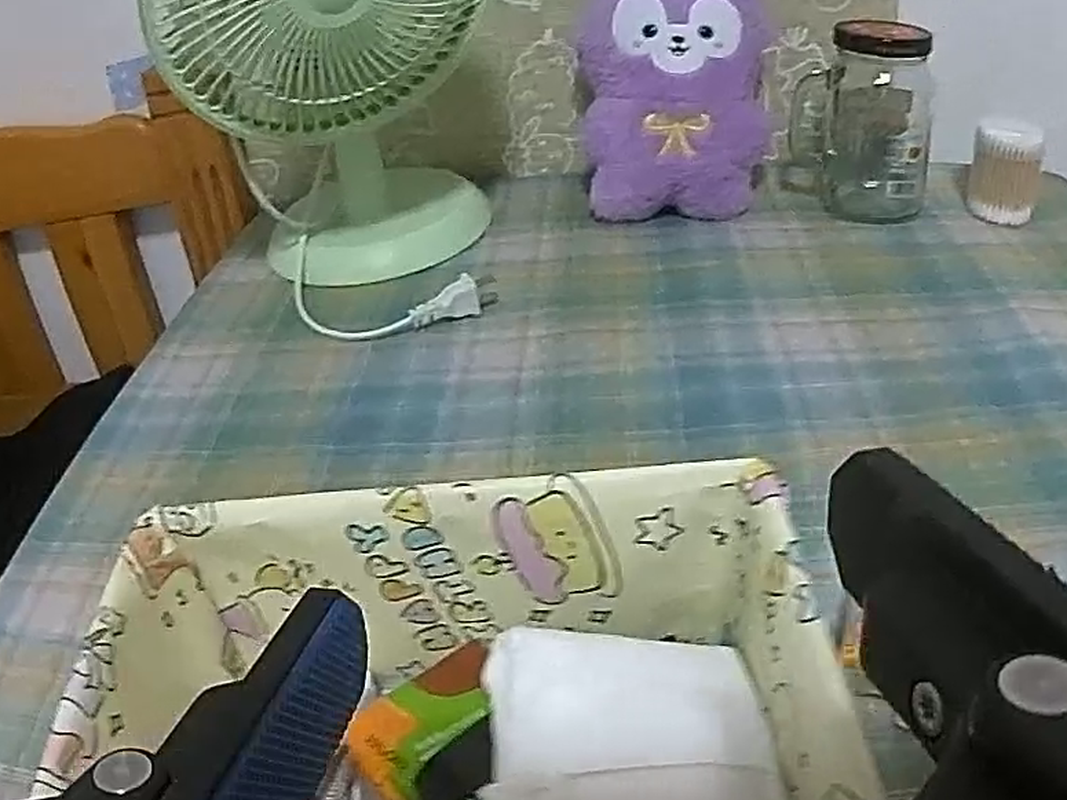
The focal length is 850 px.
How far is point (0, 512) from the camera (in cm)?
65.5
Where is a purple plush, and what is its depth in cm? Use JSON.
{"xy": [676, 128], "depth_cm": 57.5}
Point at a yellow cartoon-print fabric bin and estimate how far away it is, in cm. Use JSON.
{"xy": [684, 551], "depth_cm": 25.2}
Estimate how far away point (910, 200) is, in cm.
59.7
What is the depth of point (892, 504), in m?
0.087
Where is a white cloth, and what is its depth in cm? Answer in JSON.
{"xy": [631, 799], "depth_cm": 17.2}
